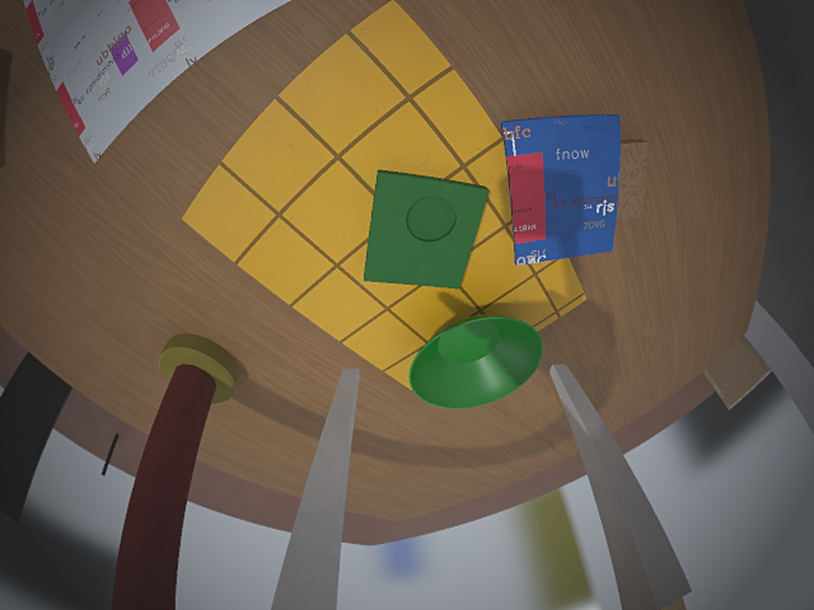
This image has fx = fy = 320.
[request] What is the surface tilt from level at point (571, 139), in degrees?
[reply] 8°
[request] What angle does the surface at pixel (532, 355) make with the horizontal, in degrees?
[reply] 55°
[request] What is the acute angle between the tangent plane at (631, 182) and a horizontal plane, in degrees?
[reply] 0°
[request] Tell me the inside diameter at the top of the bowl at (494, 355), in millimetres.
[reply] 119 mm
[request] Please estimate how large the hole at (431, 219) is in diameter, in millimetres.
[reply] 35 mm
